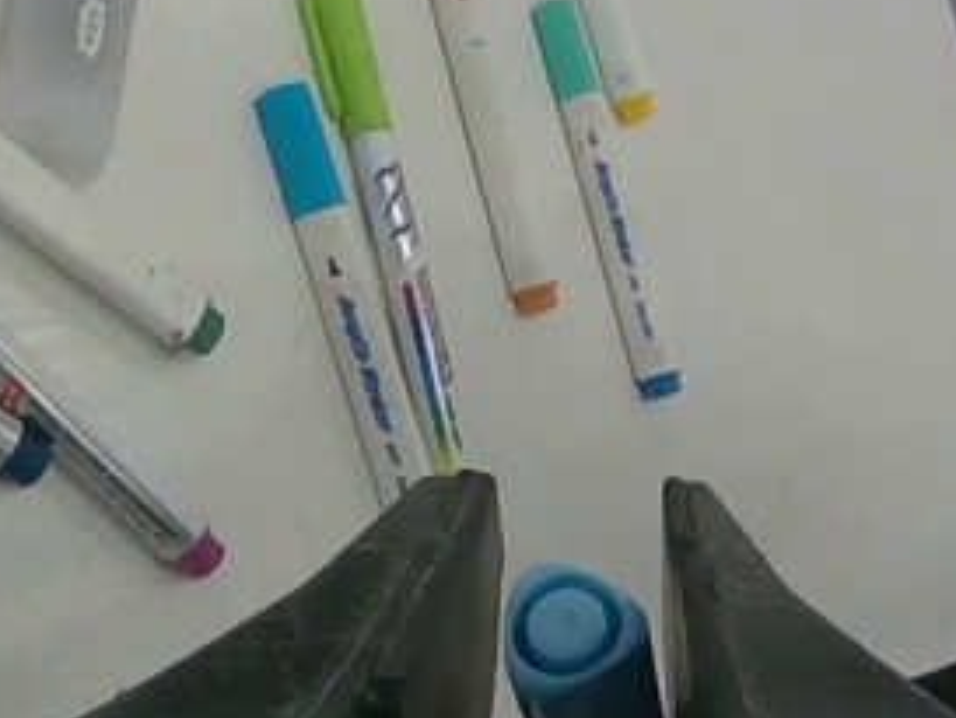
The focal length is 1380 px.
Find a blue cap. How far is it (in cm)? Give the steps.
Position in the image: (288, 110)
Endpoints: (278, 84), (318, 208)
Apparent span = √((318 − 278)² + (208 − 84)²) = 130 px
True span ≈ 2.9 cm
Depth = focal length × true span ÷ apparent span = 1380 × 2.9 ÷ 130 = 30.8 cm
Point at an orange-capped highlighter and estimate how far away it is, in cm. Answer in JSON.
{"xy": [61, 57], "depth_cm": 26.1}
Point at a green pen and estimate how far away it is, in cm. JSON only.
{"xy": [334, 19], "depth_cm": 33.0}
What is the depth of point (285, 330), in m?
0.306
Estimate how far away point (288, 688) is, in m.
0.087
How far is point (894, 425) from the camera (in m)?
0.534
